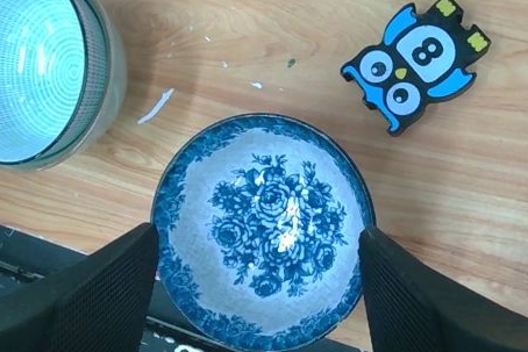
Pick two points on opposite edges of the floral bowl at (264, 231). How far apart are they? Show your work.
Physical size ≈ 11.9 cm
Edge pixels: (238, 349), (281, 115)
Size in pixels = √((281 - 238)² + (349 - 115)²) = 238 px
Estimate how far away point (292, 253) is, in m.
0.290
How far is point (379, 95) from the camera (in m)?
0.271
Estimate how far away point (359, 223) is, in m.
0.260
